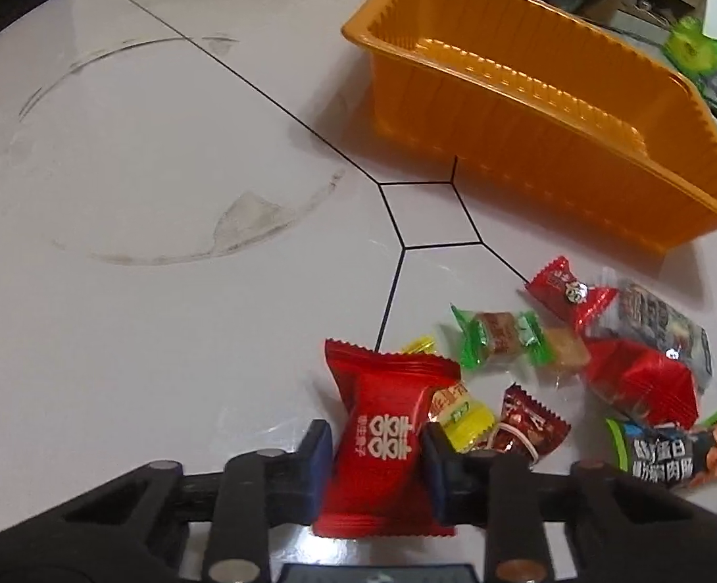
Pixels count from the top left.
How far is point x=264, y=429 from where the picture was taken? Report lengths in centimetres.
~17.6 centimetres

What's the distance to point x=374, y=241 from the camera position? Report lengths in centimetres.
~23.8 centimetres

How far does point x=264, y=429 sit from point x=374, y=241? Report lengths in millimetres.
~107 millimetres

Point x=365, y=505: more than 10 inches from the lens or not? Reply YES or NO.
NO

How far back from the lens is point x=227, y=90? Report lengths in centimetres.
~28.6 centimetres

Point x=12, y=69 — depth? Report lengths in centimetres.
~27.2 centimetres

